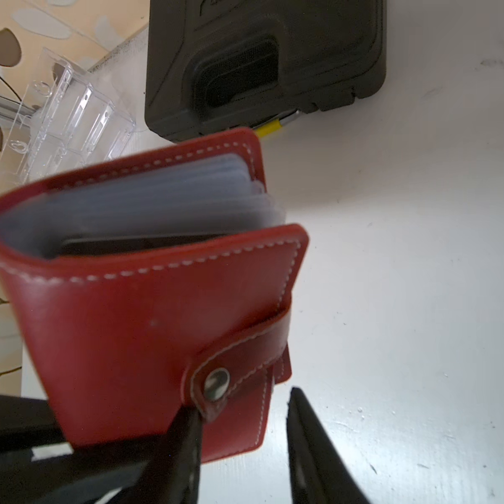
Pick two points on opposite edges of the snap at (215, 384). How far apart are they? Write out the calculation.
Physical size ≈ 1.0 cm
Opposite edges: (207, 398), (226, 369)
Apparent size = √((226 - 207)² + (398 - 369)²) = 35 px
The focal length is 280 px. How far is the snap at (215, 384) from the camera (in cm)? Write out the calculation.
Depth = focal length × physical size / apparent size = 280 × 1.0 / 35 = 8.0 cm
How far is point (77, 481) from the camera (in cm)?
8.1
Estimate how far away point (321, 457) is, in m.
0.067
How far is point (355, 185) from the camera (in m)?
0.240
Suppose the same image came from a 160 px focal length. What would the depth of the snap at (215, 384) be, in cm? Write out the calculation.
Depth = focal length × physical size / apparent size = 160 × 1.0 / 35 = 4.6 cm
